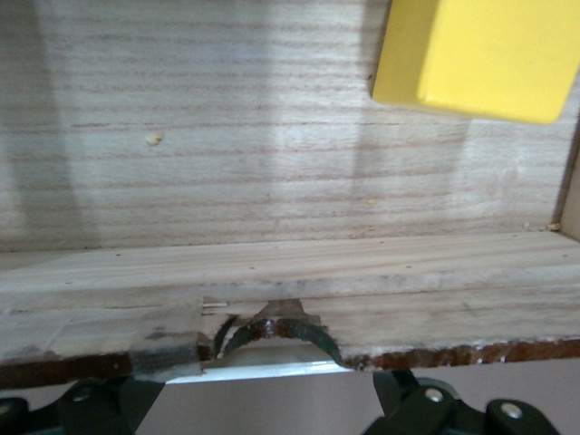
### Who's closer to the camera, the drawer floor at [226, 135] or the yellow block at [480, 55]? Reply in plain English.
Out of the drawer floor at [226, 135] and the yellow block at [480, 55], closest to the camera is the yellow block.

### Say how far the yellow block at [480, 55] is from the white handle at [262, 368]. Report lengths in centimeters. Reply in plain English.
Going straight from the yellow block at [480, 55] to the white handle at [262, 368] covers 13.0 centimeters.

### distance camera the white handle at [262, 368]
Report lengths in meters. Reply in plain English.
The depth of the white handle at [262, 368] is 0.129 meters.

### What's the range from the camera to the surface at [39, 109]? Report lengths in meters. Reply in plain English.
From where the picture was taken, the surface at [39, 109] is about 0.146 meters away.

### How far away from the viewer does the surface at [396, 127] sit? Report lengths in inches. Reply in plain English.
The surface at [396, 127] sits 6.5 inches from the camera.

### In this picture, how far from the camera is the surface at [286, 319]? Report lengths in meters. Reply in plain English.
In camera coordinates, the surface at [286, 319] has a depth of 0.121 meters.

